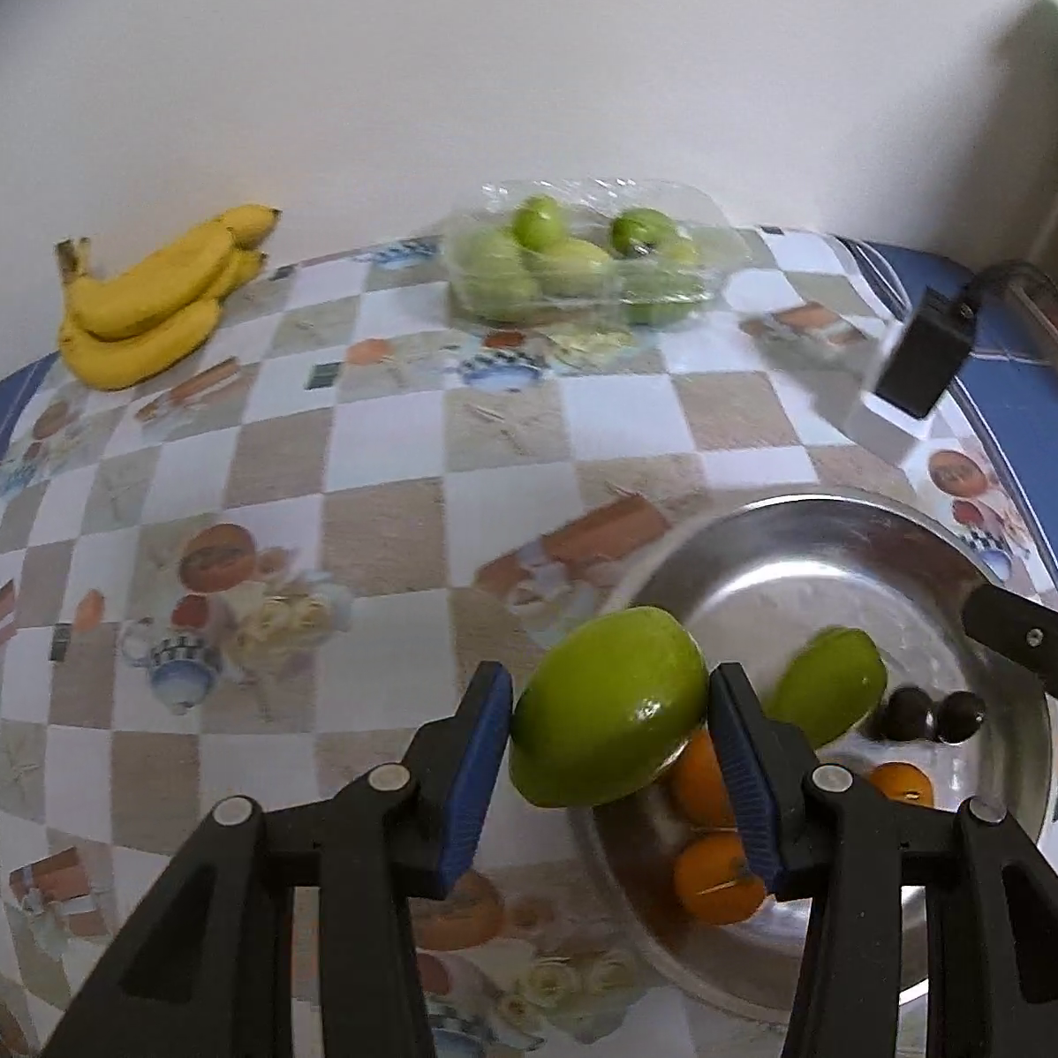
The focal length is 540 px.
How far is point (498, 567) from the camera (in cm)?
24.6
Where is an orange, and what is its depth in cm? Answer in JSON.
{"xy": [714, 880], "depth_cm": 15.7}
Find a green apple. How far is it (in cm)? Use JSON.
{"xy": [615, 697], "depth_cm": 10.9}
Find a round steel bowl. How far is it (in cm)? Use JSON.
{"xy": [758, 578], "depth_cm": 24.7}
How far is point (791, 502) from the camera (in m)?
0.237
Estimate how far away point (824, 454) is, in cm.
29.8
